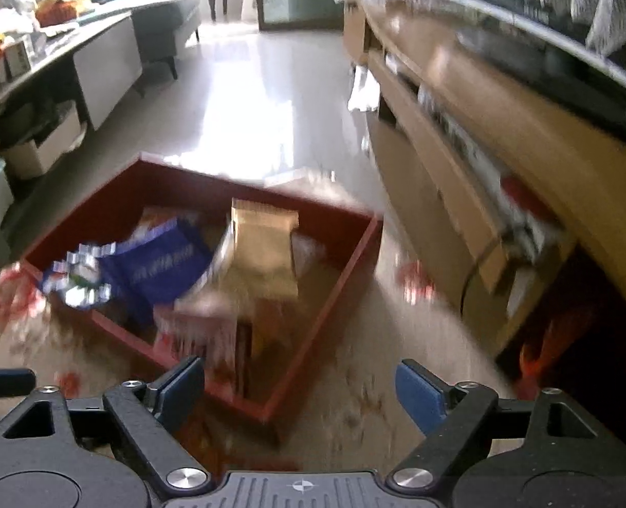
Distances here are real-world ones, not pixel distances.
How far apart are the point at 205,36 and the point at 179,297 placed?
2.50 meters

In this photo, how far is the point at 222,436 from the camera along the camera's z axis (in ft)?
0.78

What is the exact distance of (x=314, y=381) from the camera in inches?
10.02

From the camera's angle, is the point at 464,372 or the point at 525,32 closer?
the point at 464,372

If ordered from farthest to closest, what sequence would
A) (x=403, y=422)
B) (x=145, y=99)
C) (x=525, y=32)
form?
(x=145, y=99)
(x=525, y=32)
(x=403, y=422)

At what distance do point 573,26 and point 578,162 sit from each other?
0.28 m

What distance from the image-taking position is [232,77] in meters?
1.52

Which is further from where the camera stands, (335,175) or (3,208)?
(335,175)

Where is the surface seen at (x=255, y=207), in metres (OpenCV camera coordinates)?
(-0.051, -0.042, 0.339)

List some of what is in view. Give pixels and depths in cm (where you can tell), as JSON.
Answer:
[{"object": "small shiny blue-and-white wrapper", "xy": [77, 279], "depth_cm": 25.7}, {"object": "tan paper bag", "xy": [265, 254], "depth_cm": 24.4}, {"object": "red open-topped box", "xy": [334, 289]}, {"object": "dark blue packet", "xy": [160, 269], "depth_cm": 29.6}]

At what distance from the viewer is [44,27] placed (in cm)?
121.2

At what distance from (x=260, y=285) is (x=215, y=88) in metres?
1.41

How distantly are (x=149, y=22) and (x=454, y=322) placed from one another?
1.63m

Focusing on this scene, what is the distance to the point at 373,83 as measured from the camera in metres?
0.94

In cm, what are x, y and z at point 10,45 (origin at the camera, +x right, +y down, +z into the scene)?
(-70.9, -51.5, 59.4)

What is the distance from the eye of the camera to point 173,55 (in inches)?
56.67

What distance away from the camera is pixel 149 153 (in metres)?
1.05

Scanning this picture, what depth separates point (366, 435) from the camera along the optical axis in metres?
0.24
